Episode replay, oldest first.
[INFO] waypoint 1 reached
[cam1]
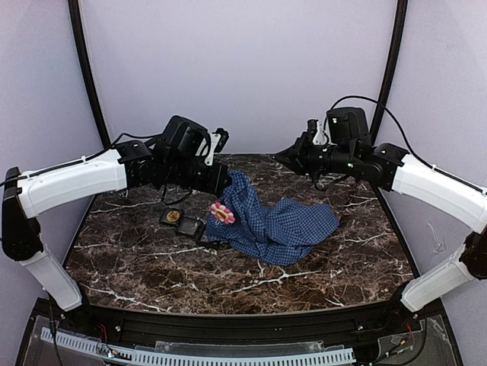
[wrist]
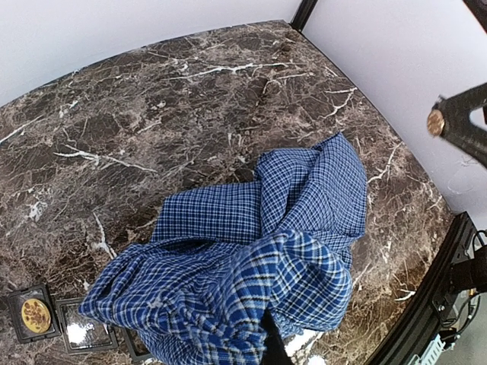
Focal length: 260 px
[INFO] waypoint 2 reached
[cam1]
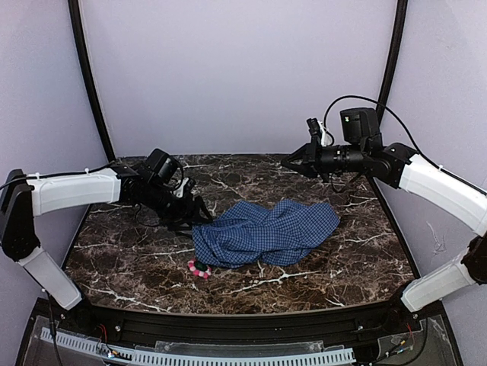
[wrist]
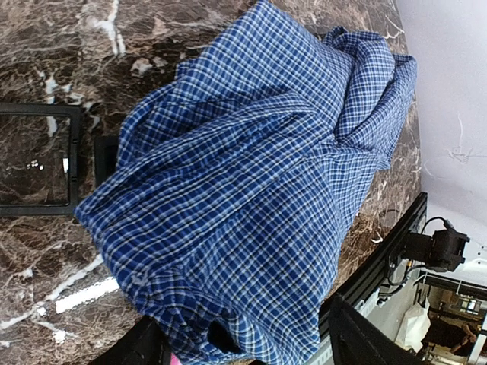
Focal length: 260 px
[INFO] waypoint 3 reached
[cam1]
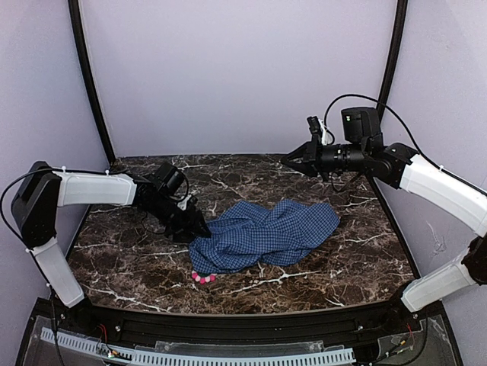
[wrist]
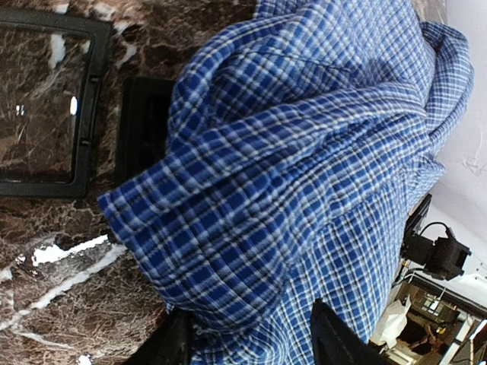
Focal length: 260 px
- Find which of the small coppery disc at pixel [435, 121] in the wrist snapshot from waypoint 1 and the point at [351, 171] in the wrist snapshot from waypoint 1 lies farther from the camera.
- It's the point at [351, 171] in the wrist snapshot from waypoint 1.
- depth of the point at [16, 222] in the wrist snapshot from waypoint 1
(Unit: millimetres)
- The depth is 271 millimeters.
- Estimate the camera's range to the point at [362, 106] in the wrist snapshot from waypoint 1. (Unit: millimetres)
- It's roughly 550 millimeters from the lens.
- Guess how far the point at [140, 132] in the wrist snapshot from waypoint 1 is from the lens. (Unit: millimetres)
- It's about 381 millimeters away.
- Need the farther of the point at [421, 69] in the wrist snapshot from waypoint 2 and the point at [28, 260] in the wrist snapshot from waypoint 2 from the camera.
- The point at [421, 69] in the wrist snapshot from waypoint 2, by depth.
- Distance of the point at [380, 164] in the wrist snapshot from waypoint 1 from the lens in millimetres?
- I'd say 483 millimeters.
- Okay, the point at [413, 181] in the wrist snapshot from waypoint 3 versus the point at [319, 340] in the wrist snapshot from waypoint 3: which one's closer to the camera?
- It's the point at [319, 340] in the wrist snapshot from waypoint 3.
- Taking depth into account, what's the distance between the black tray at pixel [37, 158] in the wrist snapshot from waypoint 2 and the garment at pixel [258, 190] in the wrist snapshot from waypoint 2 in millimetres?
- Around 142 millimeters, point to point.
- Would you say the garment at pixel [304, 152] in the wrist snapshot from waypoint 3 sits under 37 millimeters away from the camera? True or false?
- false
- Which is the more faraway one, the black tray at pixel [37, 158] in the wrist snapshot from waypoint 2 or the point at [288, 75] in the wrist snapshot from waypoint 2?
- the point at [288, 75] in the wrist snapshot from waypoint 2
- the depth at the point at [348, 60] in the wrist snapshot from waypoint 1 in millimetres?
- The depth is 613 millimeters.
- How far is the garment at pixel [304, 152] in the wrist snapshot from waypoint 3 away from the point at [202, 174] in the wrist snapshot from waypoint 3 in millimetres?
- Around 37 millimeters, point to point.
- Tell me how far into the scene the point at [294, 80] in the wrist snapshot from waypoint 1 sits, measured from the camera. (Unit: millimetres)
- That's 523 millimeters.
